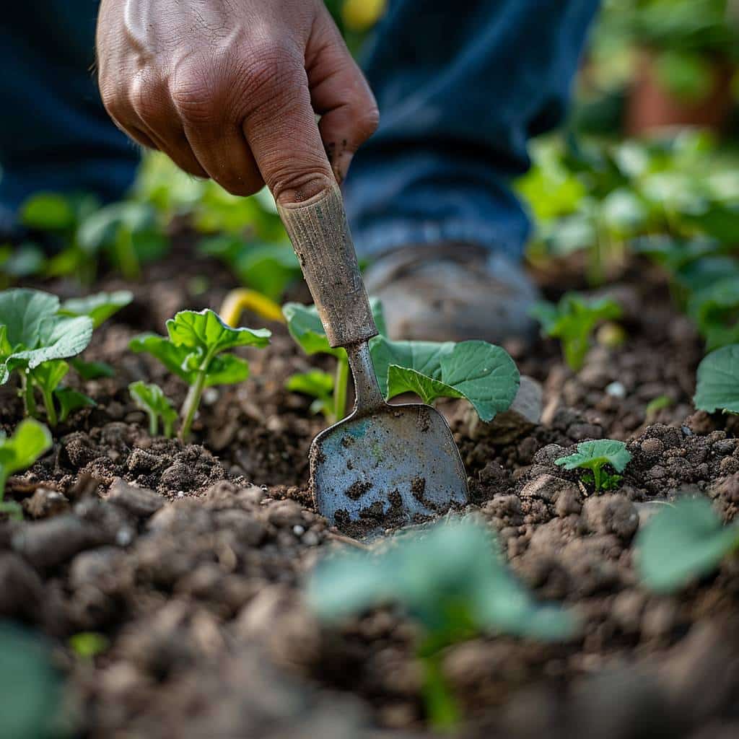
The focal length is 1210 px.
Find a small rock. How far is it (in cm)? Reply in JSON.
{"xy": [510, 417], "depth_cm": 56.7}
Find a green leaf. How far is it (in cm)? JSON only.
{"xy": [438, 586], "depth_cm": 37.0}
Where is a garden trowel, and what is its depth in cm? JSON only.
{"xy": [377, 432], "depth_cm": 52.5}
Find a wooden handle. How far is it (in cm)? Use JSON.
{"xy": [330, 266], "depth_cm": 50.9}
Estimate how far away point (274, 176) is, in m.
0.499
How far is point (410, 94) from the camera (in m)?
0.802
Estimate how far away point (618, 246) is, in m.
0.906
